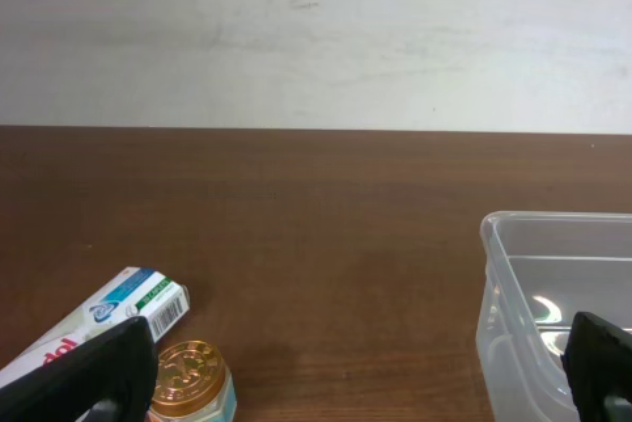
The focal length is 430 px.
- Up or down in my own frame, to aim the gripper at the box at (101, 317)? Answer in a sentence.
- To aim directly at the box at (101, 317), the end effector must shift, in its own frame, down.
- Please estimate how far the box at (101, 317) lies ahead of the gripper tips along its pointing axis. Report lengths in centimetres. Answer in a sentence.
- Depth-wise, along the approach, the box at (101, 317) lies in front of the fingers by 13.4 cm.
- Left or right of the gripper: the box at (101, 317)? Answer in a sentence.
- The box at (101, 317) is positioned to the gripper's left.
